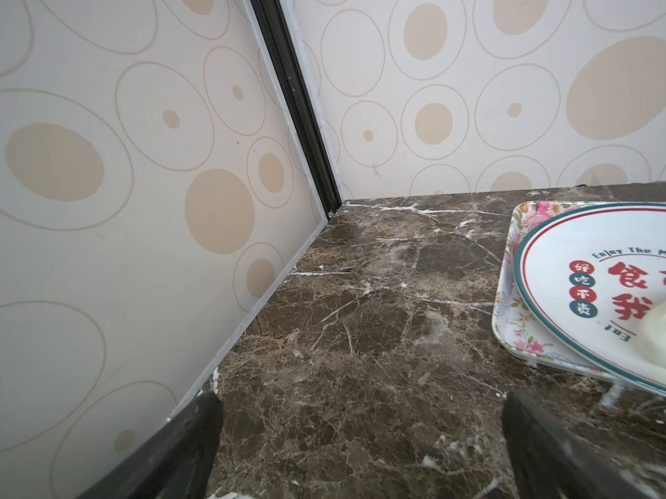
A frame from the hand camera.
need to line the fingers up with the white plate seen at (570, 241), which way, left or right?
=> right
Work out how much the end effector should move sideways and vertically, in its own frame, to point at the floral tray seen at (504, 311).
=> right 12.7 cm, down 6.4 cm
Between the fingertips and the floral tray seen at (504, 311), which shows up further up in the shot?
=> the floral tray seen at (504, 311)
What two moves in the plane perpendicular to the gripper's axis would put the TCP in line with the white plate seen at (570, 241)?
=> right 21.3 cm, down 3.0 cm
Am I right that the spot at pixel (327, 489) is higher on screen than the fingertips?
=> no
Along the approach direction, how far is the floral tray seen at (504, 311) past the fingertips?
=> 13.0 cm
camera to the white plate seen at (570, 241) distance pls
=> 27.9 cm
